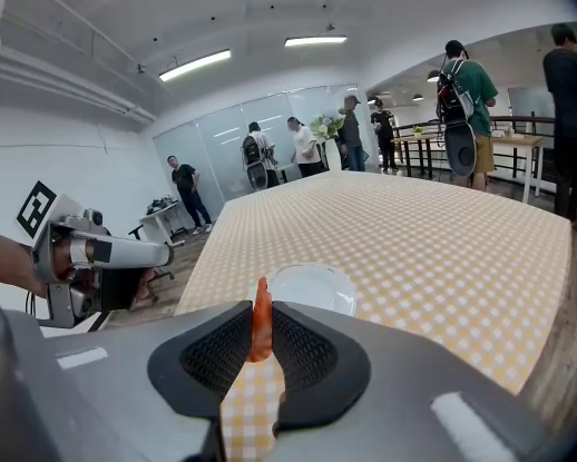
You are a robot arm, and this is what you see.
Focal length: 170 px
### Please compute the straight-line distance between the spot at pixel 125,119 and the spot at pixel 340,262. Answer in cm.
roughly 433.7 centimetres

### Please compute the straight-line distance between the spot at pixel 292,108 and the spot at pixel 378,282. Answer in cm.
roughly 405.6 centimetres

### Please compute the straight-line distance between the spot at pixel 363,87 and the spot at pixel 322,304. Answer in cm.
roughly 527.3 centimetres

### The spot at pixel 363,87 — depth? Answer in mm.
roughly 3357 millimetres

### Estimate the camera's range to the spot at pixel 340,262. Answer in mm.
roughly 290 millimetres

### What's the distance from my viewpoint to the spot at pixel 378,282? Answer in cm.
roughly 22.9 centimetres

